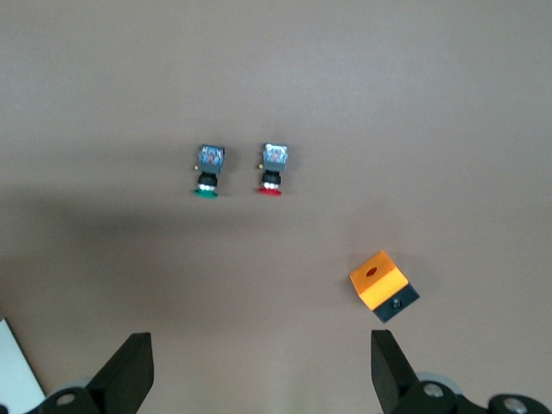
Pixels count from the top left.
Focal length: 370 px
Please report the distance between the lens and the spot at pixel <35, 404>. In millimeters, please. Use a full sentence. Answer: The range from the camera to the spot at pixel <35, 404> is 661 millimeters.
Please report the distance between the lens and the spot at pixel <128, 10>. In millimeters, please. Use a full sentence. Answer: The range from the camera to the spot at pixel <128, 10> is 533 millimeters.
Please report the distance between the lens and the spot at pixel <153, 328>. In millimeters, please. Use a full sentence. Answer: The range from the camera to the spot at pixel <153, 328> is 667 millimeters.
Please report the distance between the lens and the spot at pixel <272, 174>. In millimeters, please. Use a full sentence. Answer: The range from the camera to the spot at pixel <272, 174> is 577 millimeters.
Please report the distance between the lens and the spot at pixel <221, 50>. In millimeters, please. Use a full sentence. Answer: The range from the camera to the spot at pixel <221, 50> is 547 millimeters.
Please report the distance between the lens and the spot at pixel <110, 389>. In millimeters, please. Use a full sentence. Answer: The range from the camera to the spot at pixel <110, 389> is 117 millimeters.
